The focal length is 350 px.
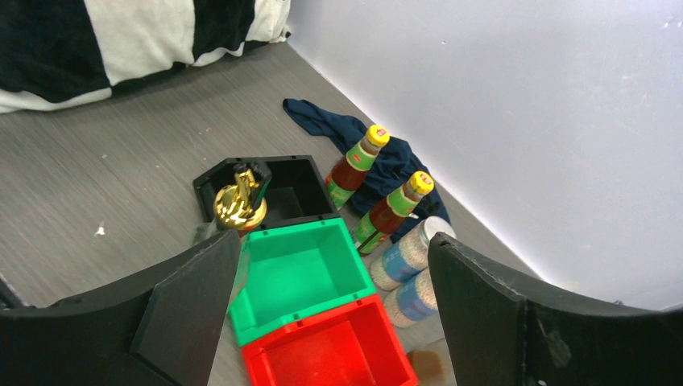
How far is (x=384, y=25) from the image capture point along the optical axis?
0.747 m

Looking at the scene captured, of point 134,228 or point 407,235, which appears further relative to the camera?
point 407,235

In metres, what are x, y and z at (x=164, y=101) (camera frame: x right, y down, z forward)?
(-0.298, -0.165, 0.597)

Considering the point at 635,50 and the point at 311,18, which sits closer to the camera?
the point at 635,50

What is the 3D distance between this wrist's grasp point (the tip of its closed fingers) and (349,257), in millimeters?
356

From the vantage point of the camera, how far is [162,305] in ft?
0.286

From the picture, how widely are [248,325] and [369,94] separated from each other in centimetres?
62.0

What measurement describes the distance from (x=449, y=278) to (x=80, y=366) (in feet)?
0.342

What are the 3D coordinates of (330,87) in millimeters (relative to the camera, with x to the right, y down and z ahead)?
(-16, -269, 849)

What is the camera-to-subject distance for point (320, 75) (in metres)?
0.861

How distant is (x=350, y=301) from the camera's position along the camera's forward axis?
0.446 m

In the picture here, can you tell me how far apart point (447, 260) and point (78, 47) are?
531 millimetres

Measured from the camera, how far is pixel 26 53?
0.412 metres

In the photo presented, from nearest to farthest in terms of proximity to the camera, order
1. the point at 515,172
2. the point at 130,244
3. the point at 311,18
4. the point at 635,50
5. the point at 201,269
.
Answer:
the point at 201,269 < the point at 130,244 < the point at 635,50 < the point at 515,172 < the point at 311,18

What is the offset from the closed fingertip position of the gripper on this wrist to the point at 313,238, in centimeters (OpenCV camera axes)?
(-3.2, 4.3, 36.7)

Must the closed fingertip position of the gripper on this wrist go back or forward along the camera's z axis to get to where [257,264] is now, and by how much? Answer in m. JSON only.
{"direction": "forward", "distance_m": 0.348}

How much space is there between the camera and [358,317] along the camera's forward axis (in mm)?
489

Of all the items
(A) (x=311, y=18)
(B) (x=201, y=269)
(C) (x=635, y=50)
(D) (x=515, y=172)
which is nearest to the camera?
(B) (x=201, y=269)

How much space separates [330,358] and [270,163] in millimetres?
289

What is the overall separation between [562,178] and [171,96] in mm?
764

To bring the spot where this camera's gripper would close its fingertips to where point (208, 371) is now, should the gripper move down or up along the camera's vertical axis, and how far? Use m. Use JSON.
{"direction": "down", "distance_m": 0.041}

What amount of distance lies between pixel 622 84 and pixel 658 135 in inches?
4.24

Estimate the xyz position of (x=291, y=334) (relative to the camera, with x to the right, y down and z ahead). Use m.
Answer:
(-0.053, 0.159, 0.401)

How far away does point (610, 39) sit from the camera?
0.565 metres

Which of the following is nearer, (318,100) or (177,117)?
(177,117)

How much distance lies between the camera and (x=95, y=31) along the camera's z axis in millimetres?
441

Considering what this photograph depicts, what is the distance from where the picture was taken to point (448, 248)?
12.5 cm
